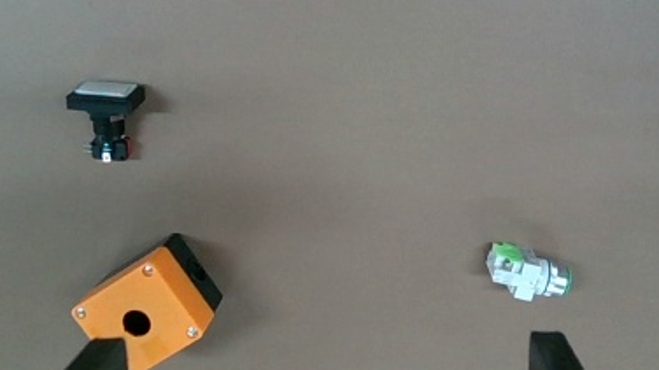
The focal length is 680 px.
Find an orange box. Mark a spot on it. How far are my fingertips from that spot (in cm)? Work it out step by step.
Where the fingertips would meet: at (332, 350), depth ≈ 16.4 cm
Orange box: at (156, 304), depth ≈ 51.0 cm
Forward = object depth - fingertip depth = 51.0 - 16.4 = 34.6 cm
Right of the fingertips ≈ -15.4 cm
Down from the fingertips ≈ 9.7 cm
Distance = √(forward² + right² + down²) = √(34.6² + (-15.4)² + 9.7²) = 39.1 cm
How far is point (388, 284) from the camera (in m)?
0.57
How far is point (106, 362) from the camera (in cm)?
13.7
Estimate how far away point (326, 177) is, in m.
0.56
